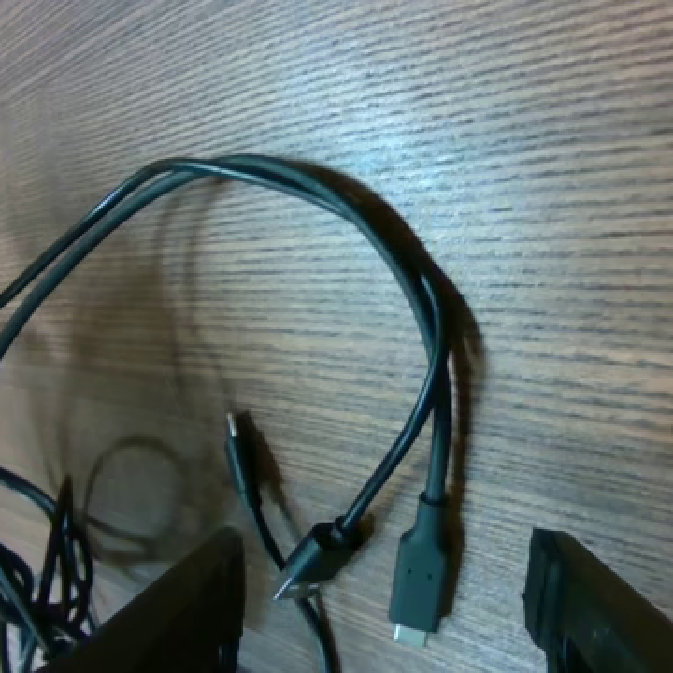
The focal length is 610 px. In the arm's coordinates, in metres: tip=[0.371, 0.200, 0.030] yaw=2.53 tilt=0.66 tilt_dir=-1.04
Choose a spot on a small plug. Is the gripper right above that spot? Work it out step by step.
Small plug: pixel (329, 544)
Going straight down, the gripper lands at: (508, 473)
Gap right in the image ≈ -0.045 m
Gap up in the image ≈ -0.029 m
Image right, in the arm's axes = (cos(yaw), sin(yaw)) = (cos(2.53), sin(2.53)) = (-0.819, 0.574)
Image up, in the arm's axes = (-sin(yaw), cos(yaw)) = (-0.574, -0.819)
Move = gap right × image right + gap up × image up = -0.045 × (-0.819, 0.574) + (-0.029) × (-0.574, -0.819) = (0.054, -0.002) m
Goal = tip + move = (0.371, 0.200) + (0.054, -0.002) = (0.425, 0.198) m
Length of the move = √(0.054² + (-0.002)²) = 0.054 m
Lined up (within 0.02 m)? 0.054 ≥ 0.02, so no
